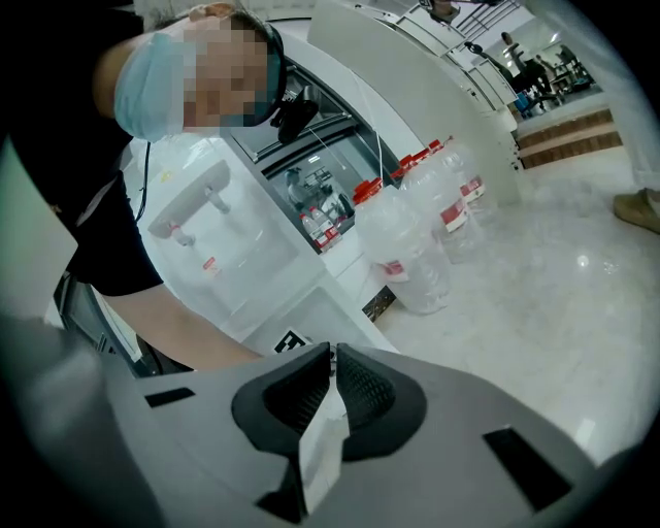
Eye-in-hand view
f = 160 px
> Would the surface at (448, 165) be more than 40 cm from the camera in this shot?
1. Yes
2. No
1
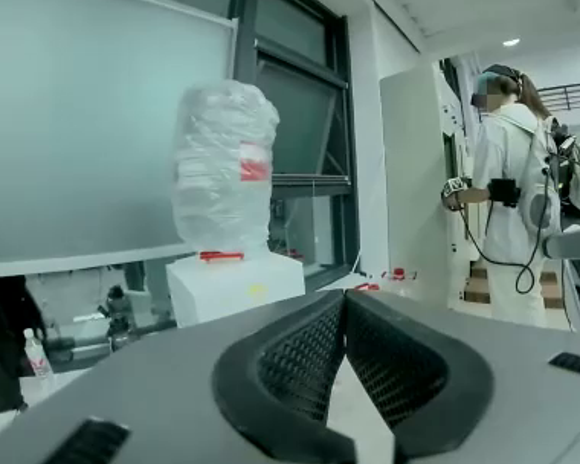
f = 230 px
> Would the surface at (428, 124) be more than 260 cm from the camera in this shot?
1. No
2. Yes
1
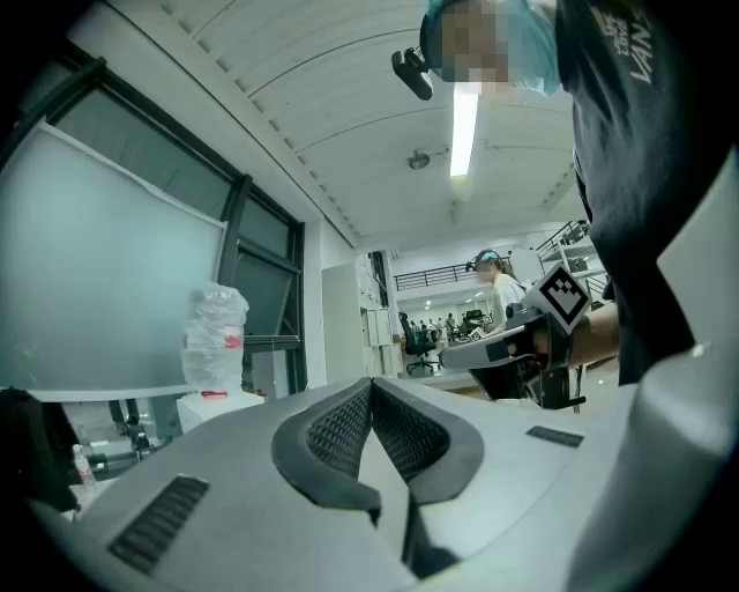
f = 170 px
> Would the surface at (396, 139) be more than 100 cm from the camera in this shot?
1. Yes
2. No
1
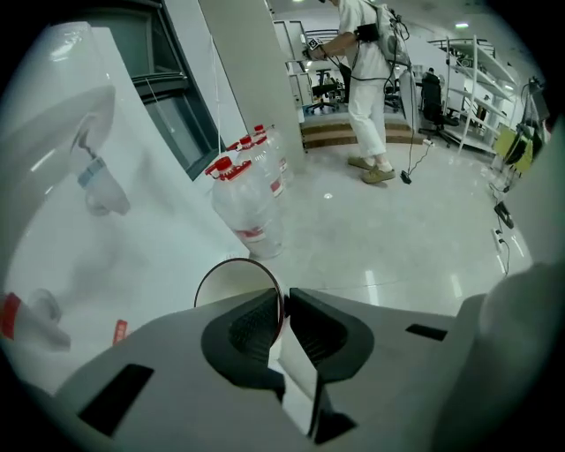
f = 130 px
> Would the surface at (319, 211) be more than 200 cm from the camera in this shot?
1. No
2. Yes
1
